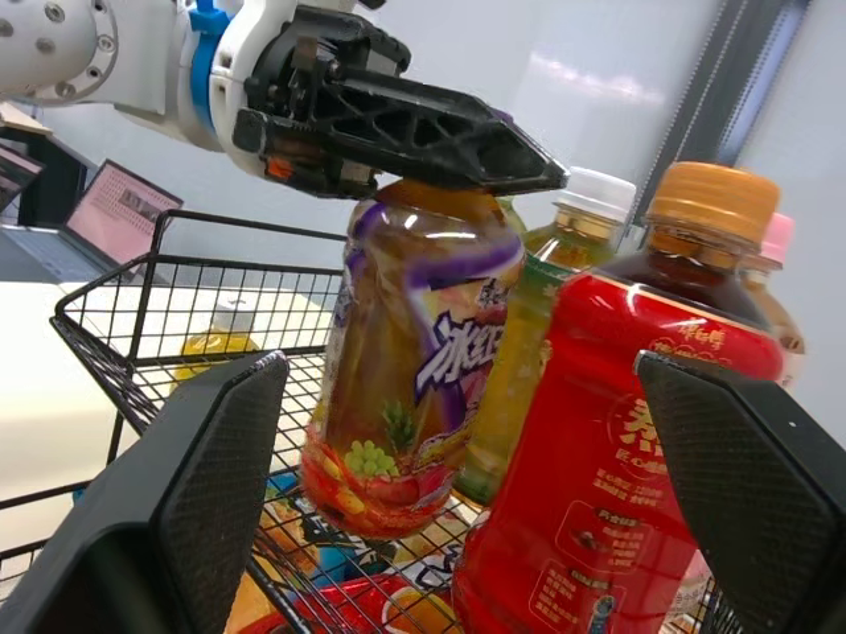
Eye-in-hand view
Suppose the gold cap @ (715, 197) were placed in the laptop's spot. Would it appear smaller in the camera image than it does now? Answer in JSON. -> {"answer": "yes"}
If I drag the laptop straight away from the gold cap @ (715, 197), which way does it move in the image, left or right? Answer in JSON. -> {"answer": "left"}
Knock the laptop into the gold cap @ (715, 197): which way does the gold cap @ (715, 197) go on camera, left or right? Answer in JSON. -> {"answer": "right"}
